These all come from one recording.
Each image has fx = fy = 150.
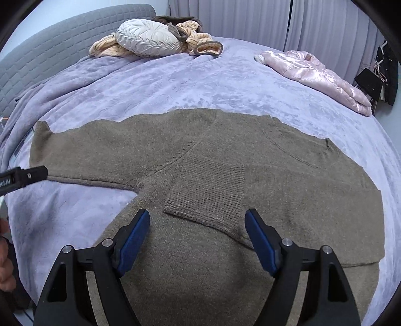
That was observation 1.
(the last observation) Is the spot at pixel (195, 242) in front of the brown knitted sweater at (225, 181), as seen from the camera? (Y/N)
Y
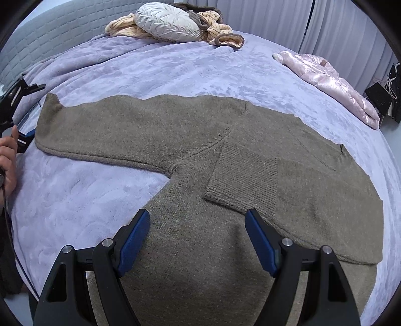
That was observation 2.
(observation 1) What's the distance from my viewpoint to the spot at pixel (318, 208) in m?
approximately 0.146 m
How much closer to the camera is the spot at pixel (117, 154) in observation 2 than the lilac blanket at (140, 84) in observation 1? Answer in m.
0.196 m
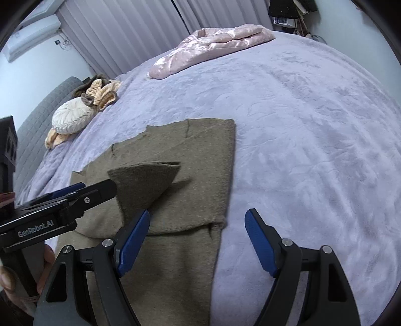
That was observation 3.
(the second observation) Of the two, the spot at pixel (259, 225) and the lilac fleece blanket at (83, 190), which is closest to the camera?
the spot at pixel (259, 225)
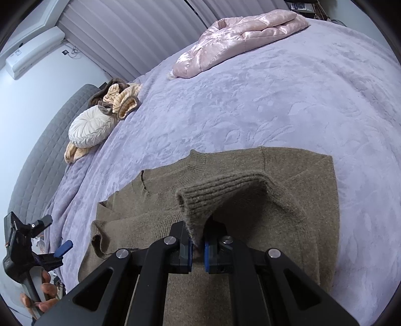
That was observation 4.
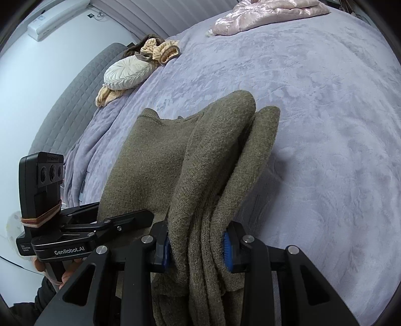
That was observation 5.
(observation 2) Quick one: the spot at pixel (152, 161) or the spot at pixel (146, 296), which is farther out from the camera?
the spot at pixel (152, 161)
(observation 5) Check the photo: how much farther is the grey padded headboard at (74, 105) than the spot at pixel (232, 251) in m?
approximately 0.846 m
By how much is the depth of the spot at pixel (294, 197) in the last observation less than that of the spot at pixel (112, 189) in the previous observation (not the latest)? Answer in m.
0.230 m
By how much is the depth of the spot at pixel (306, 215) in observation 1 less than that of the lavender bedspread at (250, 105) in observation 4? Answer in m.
0.075 m
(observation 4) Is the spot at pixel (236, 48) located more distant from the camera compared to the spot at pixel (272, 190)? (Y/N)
Y
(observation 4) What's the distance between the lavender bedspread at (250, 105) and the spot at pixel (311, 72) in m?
approximately 0.147 m
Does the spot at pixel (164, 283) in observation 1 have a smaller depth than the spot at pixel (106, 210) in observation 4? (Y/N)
Y
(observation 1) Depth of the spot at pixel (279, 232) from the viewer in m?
approximately 0.134 m
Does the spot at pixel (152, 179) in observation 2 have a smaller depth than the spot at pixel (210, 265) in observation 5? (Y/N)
N
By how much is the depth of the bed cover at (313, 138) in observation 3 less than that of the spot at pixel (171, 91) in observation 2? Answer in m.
0.092 m
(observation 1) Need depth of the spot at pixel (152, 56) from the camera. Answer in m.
approximately 0.545 m
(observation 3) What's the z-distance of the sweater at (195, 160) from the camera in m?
approximately 0.203 m
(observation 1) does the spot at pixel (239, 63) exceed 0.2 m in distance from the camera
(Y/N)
Y
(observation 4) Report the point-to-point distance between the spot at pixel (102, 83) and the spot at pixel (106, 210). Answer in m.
approximately 2.152 m
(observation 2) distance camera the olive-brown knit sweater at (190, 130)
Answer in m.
approximately 0.188 m
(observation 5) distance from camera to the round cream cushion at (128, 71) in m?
approximately 0.694 m
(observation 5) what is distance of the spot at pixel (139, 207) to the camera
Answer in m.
approximately 0.155 m
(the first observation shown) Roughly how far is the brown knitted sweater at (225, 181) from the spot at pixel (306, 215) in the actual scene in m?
approximately 0.111 m
